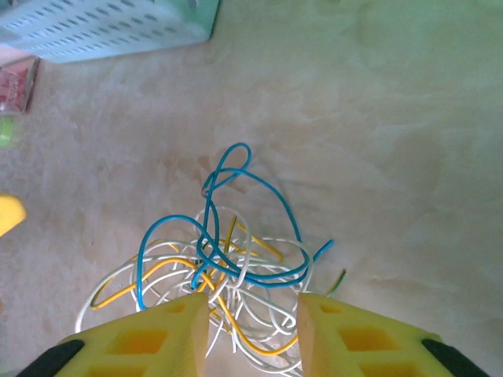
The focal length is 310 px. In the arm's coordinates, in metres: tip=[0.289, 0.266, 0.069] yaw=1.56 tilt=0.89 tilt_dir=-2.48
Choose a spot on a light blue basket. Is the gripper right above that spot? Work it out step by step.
Light blue basket: at (58, 31)
Where the gripper would land: (331, 290)
Offset right in the image ≈ -0.188 m
Offset up in the image ≈ 0.190 m
Image right, in the arm's axes = (cos(yaw), sin(yaw)) = (cos(1.56), sin(1.56)) = (0.011, 1.000)
Image up, in the arm's axes = (-sin(yaw), cos(yaw)) = (-1.000, 0.011)
Move = offset right × image right + offset up × image up = -0.188 × (0.011, 1.000) + 0.190 × (-1.000, 0.011) = (-0.192, -0.186) m
New position = tip + move = (0.289, 0.266) + (-0.192, -0.186) = (0.097, 0.080) m
Length of the move = √((-0.192)² + (-0.186)²) = 0.267 m
Lined up (within 0.02 m)? 0.267 ≥ 0.02, so no
